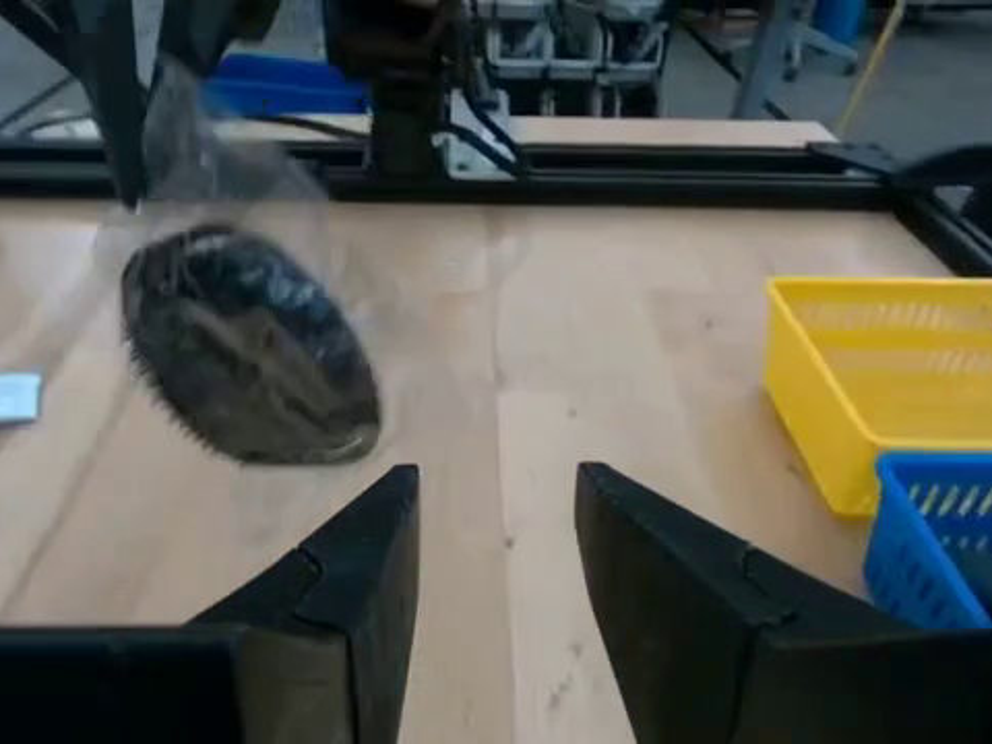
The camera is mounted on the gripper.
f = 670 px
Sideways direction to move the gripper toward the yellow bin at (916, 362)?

Right

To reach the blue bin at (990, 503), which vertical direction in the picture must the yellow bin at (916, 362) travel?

Down

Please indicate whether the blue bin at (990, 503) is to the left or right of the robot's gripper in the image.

Right

